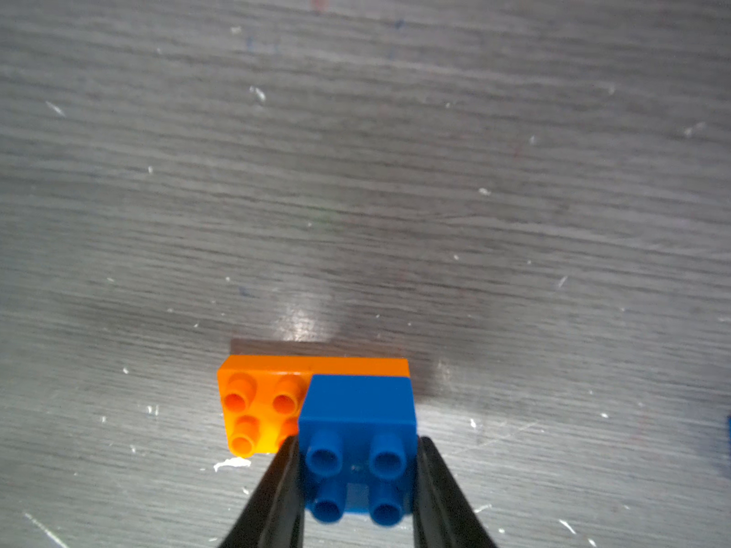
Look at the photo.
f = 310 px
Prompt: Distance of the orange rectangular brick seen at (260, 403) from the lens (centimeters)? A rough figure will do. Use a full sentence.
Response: The scene depth at the orange rectangular brick seen at (260, 403) is 10 centimeters.

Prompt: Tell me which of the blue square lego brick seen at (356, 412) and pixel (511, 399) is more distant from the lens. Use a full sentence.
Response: Between the blue square lego brick seen at (356, 412) and pixel (511, 399), the object deeper in the scene is pixel (511, 399).

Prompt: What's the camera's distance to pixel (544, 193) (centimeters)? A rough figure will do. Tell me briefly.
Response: The range from the camera to pixel (544, 193) is 9 centimeters.

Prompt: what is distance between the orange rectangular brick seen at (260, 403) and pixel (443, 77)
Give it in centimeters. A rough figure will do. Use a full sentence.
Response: The distance separating the orange rectangular brick seen at (260, 403) and pixel (443, 77) is roughly 10 centimeters.

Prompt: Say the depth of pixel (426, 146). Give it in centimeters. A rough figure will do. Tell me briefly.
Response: Measured from the camera, pixel (426, 146) is 9 centimeters away.

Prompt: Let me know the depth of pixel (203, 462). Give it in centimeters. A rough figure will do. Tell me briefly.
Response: Pixel (203, 462) sits 13 centimeters from the camera.

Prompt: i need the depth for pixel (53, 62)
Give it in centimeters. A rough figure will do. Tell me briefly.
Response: In camera coordinates, pixel (53, 62) has a depth of 9 centimeters.

